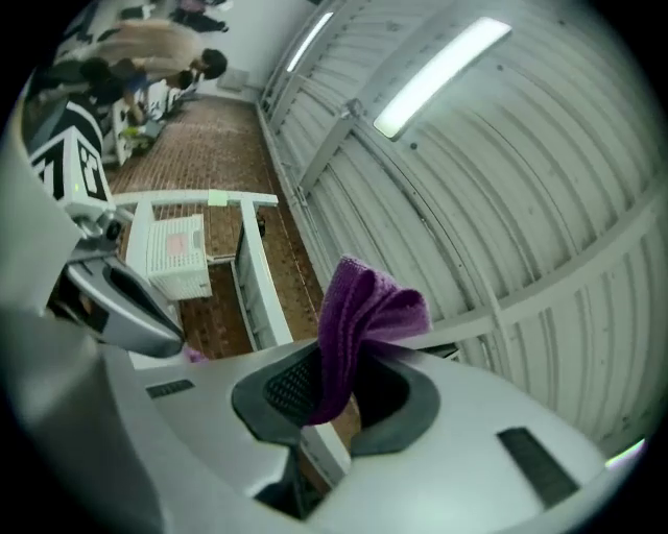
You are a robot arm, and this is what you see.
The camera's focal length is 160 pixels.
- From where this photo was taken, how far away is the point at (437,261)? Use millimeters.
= 1024
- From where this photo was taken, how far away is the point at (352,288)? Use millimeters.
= 83
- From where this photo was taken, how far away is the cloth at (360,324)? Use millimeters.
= 81
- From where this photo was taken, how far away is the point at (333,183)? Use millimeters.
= 1675
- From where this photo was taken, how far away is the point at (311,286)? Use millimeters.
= 1382
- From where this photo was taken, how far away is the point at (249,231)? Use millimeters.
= 562
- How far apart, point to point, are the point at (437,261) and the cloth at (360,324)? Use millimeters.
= 1170
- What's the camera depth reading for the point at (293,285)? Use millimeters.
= 1290
